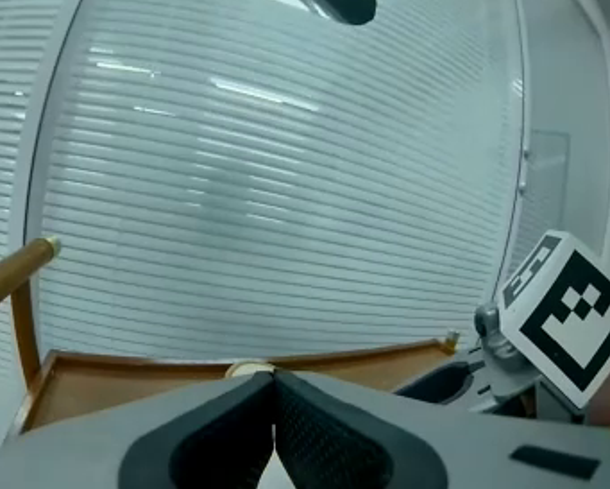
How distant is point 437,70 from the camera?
53.1 centimetres

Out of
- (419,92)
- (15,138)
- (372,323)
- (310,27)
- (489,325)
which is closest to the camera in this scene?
(489,325)

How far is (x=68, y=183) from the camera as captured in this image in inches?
13.22

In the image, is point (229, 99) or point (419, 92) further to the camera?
point (419, 92)

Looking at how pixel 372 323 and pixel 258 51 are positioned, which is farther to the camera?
pixel 372 323

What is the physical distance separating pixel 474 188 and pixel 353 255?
0.389 meters

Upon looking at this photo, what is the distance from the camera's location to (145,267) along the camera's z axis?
0.416 metres

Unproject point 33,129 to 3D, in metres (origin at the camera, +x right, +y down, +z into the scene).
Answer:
(-0.409, -0.179, 0.272)

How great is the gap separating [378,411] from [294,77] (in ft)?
1.610

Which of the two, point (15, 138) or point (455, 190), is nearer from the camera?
point (15, 138)

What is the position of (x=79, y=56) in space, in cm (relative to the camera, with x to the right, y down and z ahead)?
(-34.6, -30.5, 28.7)

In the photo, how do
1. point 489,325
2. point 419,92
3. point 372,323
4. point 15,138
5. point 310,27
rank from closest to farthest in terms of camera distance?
1. point 489,325
2. point 15,138
3. point 310,27
4. point 419,92
5. point 372,323

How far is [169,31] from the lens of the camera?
33.7 cm

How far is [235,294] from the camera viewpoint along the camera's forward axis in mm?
488

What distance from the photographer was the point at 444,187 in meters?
0.608

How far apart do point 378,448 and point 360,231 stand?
497 mm

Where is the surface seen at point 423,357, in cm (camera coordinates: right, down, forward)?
(21.2, 19.7, 45.5)

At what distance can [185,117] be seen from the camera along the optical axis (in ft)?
1.249

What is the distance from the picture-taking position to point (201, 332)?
0.477m

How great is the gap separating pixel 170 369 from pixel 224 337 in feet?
0.750

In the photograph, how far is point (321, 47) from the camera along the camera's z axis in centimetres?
43.4

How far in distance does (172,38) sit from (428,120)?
0.520 metres

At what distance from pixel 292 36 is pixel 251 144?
0.701ft
